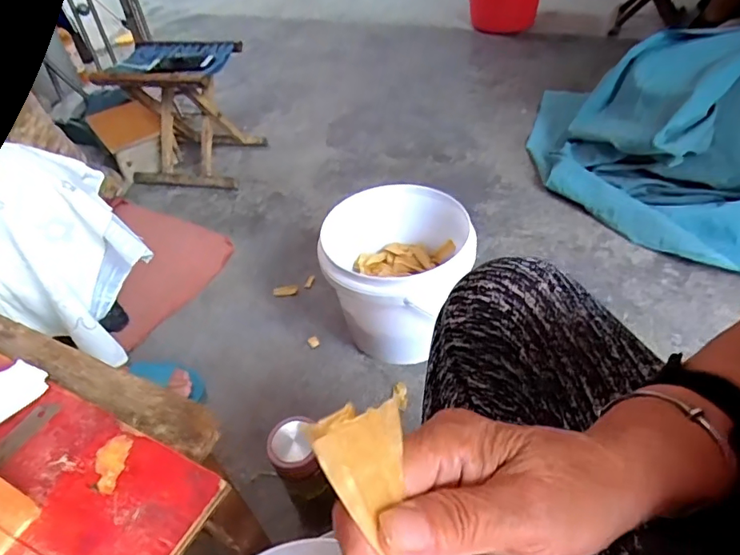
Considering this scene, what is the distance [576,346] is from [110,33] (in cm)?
211.0

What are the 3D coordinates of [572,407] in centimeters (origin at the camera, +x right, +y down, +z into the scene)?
(14.6, 9.4, 36.7)

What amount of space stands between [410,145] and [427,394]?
1.054 m

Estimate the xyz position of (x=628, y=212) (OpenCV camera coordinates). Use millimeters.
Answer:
(558, -141, 1101)

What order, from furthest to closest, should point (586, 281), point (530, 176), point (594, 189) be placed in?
point (530, 176)
point (594, 189)
point (586, 281)

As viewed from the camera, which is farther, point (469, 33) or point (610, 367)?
point (469, 33)

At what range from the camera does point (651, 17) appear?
6.743ft

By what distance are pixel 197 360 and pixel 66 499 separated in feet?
2.152

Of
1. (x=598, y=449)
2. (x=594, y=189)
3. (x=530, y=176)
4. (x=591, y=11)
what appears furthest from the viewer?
(x=591, y=11)

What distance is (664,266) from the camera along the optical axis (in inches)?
40.97

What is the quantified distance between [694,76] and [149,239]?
4.157 ft

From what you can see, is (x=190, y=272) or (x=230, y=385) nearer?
(x=230, y=385)

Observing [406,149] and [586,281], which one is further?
[406,149]

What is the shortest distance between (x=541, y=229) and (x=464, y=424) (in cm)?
104.0

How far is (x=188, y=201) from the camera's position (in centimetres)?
130.9

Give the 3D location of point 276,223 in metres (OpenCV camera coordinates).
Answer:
(-0.223, -0.129, 1.215)

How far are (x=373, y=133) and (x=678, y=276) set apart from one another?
0.908 m

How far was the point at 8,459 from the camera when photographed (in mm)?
338

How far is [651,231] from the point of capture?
105.8 centimetres

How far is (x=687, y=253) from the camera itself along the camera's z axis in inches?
40.50

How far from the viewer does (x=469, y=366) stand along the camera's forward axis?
0.423 m

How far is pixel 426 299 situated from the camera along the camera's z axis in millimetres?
758

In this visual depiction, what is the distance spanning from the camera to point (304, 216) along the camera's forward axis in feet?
3.996
